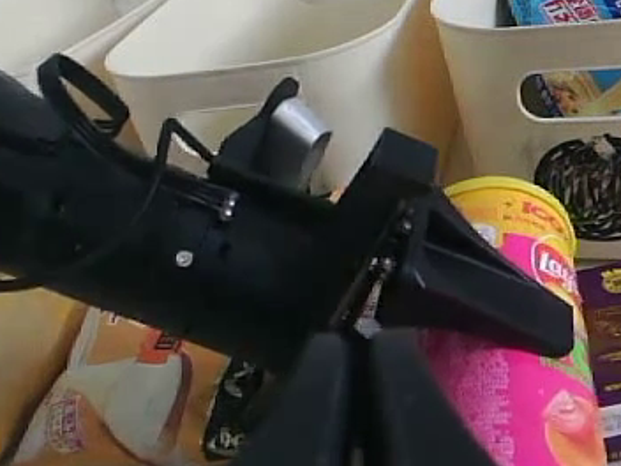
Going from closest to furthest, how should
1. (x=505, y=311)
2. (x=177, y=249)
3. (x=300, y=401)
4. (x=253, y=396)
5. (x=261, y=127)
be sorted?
(x=300, y=401)
(x=505, y=311)
(x=177, y=249)
(x=261, y=127)
(x=253, y=396)

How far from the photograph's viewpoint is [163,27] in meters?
0.58

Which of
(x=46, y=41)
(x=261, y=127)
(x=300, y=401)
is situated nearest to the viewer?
(x=300, y=401)

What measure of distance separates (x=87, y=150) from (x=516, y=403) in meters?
0.16

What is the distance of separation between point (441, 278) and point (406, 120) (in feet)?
0.80

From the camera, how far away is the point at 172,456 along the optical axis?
1.335ft

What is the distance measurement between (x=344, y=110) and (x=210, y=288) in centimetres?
19.0

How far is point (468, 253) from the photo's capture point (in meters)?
0.26

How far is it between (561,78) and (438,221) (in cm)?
30.6

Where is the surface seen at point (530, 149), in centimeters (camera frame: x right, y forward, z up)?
(11.2, 43.6, 4.3)

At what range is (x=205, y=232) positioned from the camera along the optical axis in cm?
28.5

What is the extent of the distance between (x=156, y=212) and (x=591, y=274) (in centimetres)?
22.5

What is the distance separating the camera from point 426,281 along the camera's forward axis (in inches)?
9.89

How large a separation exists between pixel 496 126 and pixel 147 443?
0.744 ft

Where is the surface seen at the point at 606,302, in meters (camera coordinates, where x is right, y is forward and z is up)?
(0.135, 0.394, -0.032)

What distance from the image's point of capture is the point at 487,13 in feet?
1.75

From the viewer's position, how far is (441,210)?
0.866 ft

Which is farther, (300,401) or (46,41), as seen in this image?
(46,41)

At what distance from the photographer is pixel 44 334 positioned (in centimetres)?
46.7

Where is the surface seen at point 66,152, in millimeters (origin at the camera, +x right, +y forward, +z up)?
(-79, 288, 26)

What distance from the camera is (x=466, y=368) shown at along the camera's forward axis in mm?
253

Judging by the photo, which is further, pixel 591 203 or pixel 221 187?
pixel 591 203
